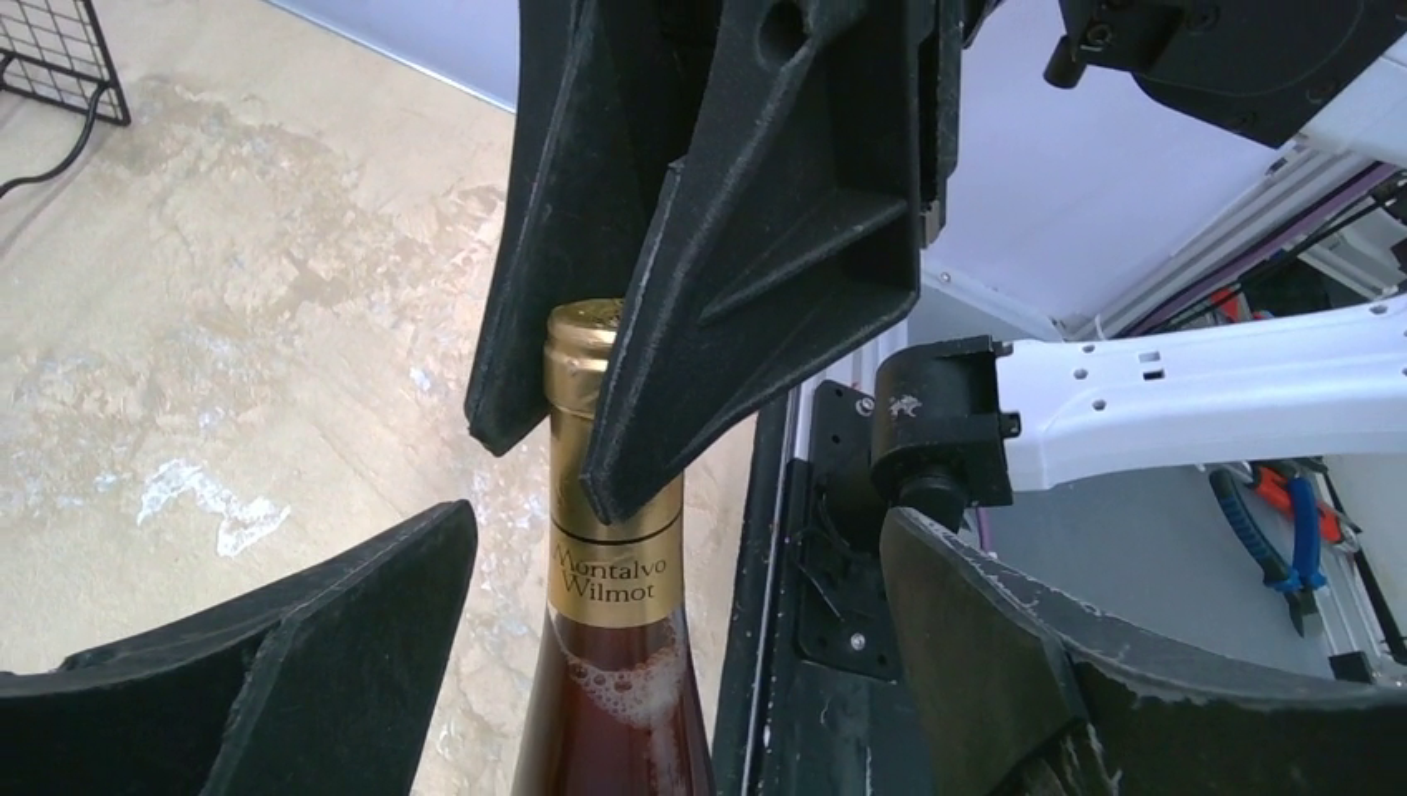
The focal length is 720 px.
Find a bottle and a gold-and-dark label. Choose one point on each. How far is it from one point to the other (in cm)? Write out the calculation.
Bottle: at (613, 733), depth ≈ 14.9 cm
Gold-and-dark label: at (613, 579), depth ≈ 14.1 cm
Gap across the image ≈ 3.5 cm
Depth gap = 14.9 - 14.1 = 0.8 cm
Total distance = √(gap across the image² + depth gap²) = √(3.5² + 0.8²) = 3.6 cm
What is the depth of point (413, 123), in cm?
49.7
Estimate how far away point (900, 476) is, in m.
0.361
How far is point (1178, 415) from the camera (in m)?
0.311
